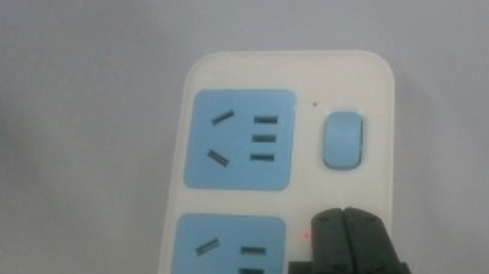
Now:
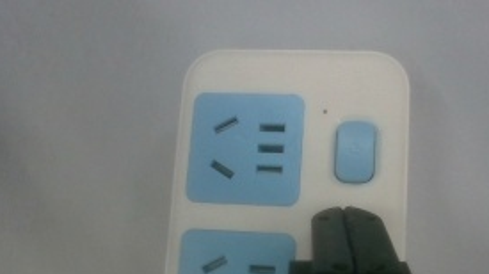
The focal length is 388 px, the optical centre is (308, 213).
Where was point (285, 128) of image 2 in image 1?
[278, 120]
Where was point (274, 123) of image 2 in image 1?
[268, 115]
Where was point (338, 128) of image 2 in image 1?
[327, 119]
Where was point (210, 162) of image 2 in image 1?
[207, 152]
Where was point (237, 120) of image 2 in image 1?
[233, 113]
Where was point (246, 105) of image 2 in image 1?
[242, 100]
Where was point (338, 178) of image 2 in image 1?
[326, 164]
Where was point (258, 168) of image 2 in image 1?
[252, 156]
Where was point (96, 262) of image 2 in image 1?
[99, 255]
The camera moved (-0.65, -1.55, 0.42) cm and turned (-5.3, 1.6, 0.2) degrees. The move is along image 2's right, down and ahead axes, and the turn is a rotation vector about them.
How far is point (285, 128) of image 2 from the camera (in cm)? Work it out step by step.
Match in image 1: (278, 120)
Lens distortion: small
Without the rotation = (278, 120) rotated by (5.3, -1.6, -0.2) degrees = (266, 81)
Parallax in y = 81 - 128 = -47 px
Pixels from centre = 81 - 213 = -132 px
Depth = (focal length · move down - pixels from centre · move ahead) / parallax = (388 · (-1.55) - (-132) · 0.42) / (-47) = (-601.4 - (-55.44)) / (-47) = -545.96 / (-47) = 11.6 cm
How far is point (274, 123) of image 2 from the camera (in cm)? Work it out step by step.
Match in image 1: (268, 115)
Lens distortion: small
Without the rotation = (268, 115) rotated by (5.3, -1.6, -0.2) degrees = (255, 76)
Parallax in y = 76 - 123 = -47 px
Pixels from centre = 76 - 213 = -137 px
Depth = (focal length · move down - pixels from centre · move ahead) / parallax = (388 · (-1.55) - (-137) · 0.42) / (-47) = (-601.4 - (-57.54)) / (-47) = -543.86 / (-47) = 11.6 cm
